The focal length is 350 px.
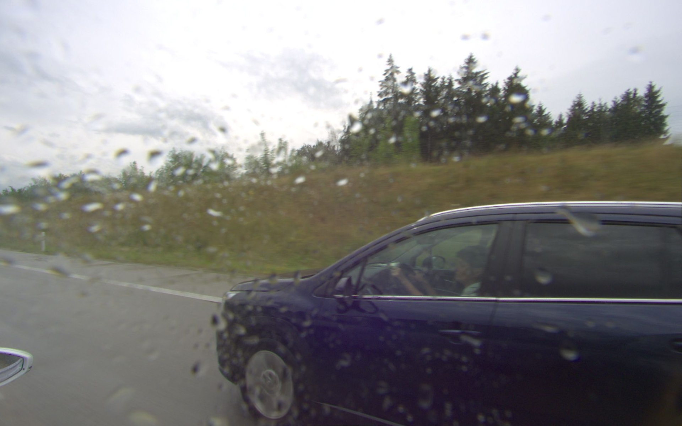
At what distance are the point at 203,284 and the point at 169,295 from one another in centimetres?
137

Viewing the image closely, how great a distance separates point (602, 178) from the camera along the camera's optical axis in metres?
12.2

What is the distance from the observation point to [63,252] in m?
17.8

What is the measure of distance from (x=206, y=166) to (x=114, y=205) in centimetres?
854

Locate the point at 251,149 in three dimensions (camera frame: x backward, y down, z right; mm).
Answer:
(-27850, -5340, -7169)

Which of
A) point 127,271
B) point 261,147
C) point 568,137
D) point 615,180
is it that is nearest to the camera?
point 127,271

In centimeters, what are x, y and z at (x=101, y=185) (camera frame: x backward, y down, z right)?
(-4178, -392, -2878)

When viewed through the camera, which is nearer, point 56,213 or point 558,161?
point 558,161

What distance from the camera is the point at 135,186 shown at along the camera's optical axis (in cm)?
3653

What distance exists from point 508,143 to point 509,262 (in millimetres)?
48721

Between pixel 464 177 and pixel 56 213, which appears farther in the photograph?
pixel 56 213

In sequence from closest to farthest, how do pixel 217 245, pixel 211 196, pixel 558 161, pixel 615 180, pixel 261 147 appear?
1. pixel 615 180
2. pixel 558 161
3. pixel 217 245
4. pixel 211 196
5. pixel 261 147

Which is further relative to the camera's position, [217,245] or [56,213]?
[56,213]

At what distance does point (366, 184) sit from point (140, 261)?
10.6 metres

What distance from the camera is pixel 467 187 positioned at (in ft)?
47.9

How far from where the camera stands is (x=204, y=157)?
30969 millimetres

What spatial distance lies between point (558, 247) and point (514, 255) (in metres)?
0.61

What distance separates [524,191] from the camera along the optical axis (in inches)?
514

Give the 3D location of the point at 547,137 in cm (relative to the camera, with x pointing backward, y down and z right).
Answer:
(-5371, -1207, 3182)

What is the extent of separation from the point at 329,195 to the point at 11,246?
20718mm

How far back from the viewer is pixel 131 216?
25.9 meters

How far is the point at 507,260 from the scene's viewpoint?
2.30 m

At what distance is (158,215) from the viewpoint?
80.5ft
